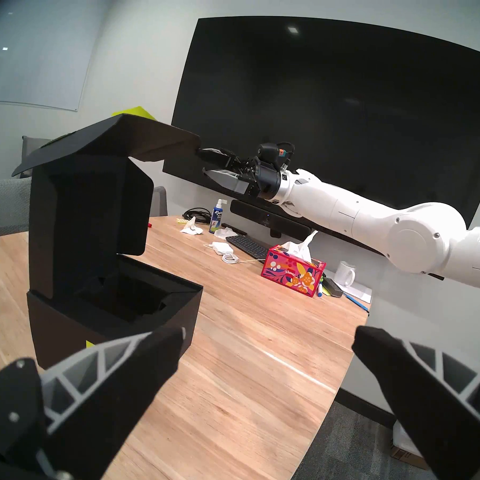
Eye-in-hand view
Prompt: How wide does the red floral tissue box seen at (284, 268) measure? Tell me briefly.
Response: The red floral tissue box seen at (284, 268) measures 123mm across.

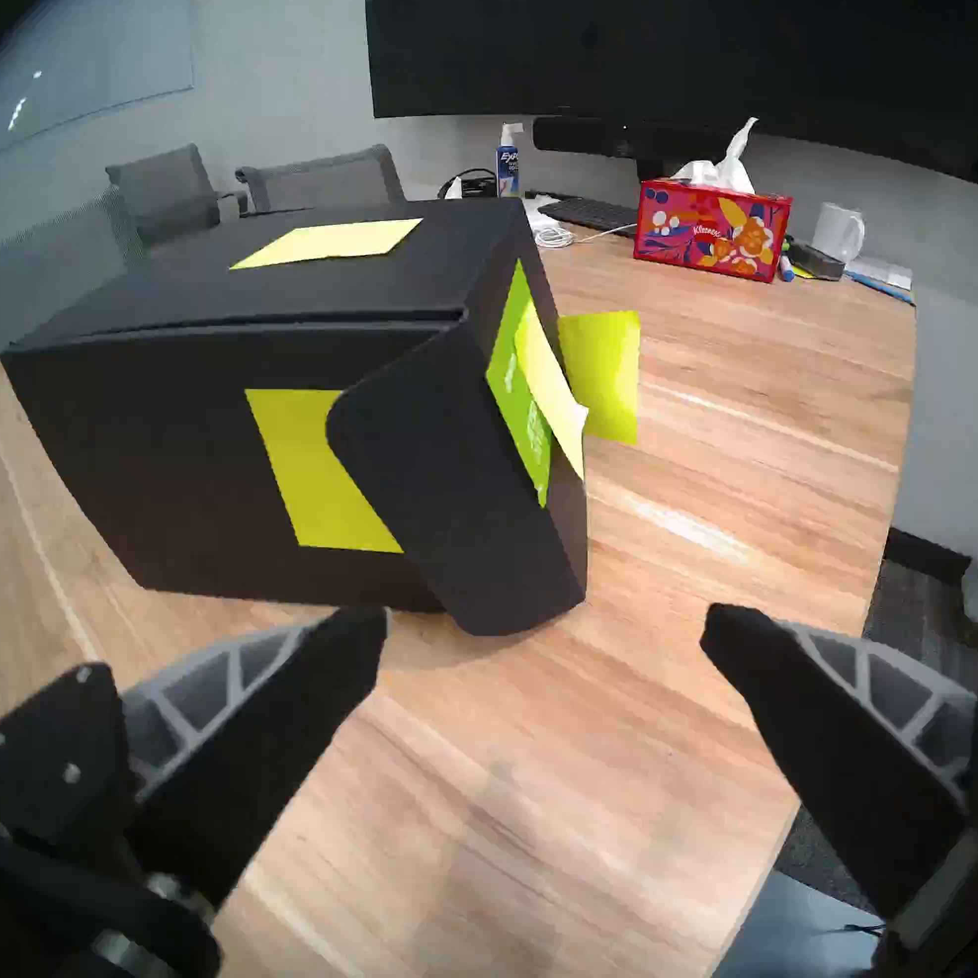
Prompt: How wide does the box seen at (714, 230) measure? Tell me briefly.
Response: The box seen at (714, 230) measures 117mm across.

